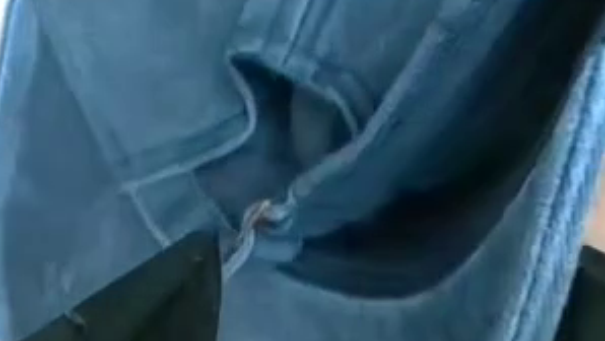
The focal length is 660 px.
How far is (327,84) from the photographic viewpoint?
15.5 centimetres

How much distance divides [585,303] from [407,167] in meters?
0.056

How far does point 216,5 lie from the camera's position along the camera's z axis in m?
0.166

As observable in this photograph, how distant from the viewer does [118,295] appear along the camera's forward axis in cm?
8.0

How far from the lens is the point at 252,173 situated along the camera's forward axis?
16.4cm

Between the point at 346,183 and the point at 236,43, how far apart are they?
0.047 m

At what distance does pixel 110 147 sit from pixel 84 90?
1.6cm

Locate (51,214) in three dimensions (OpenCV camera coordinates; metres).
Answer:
(-0.064, 0.011, 0.170)

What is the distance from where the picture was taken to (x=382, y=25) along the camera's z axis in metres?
0.155

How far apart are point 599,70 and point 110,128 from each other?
121 mm

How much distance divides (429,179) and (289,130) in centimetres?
4.1

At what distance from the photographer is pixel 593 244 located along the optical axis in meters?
0.145

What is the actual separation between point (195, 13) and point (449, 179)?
3.01 inches

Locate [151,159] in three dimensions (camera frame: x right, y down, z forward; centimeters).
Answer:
(-3.8, -0.3, 16.5)

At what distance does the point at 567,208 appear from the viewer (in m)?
0.080

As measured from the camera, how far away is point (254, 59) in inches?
6.24

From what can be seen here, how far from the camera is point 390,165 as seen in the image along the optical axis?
135 mm

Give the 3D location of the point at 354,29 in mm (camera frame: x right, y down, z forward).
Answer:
(12, -34, 156)
